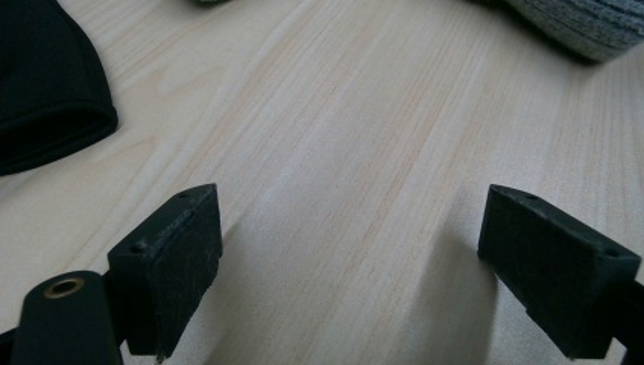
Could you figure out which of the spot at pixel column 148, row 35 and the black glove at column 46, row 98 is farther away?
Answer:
The spot at pixel column 148, row 35
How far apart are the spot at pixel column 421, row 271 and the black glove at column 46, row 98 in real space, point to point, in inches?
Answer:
About 5.4 in
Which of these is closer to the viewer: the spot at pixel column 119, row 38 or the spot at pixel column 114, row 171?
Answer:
The spot at pixel column 114, row 171
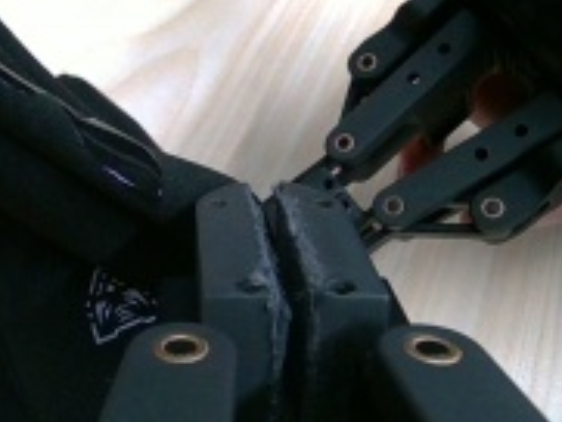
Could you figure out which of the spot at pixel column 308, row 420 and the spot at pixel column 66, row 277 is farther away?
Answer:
The spot at pixel column 66, row 277
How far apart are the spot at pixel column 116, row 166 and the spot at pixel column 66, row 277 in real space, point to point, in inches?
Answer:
About 1.2 in
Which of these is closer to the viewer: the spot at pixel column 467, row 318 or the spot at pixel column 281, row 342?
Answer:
The spot at pixel column 281, row 342
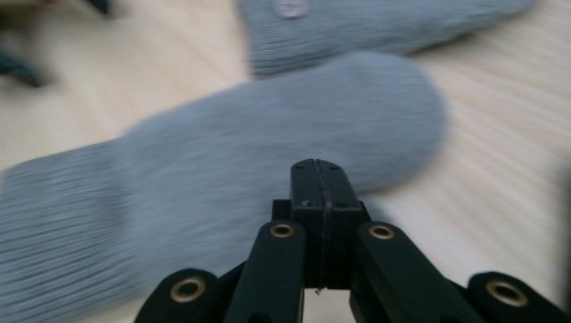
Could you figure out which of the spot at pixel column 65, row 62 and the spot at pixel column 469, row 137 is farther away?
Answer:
The spot at pixel column 65, row 62
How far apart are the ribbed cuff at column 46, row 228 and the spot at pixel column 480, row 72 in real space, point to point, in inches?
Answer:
About 10.8 in
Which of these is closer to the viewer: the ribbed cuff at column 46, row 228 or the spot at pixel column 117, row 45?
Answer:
The ribbed cuff at column 46, row 228
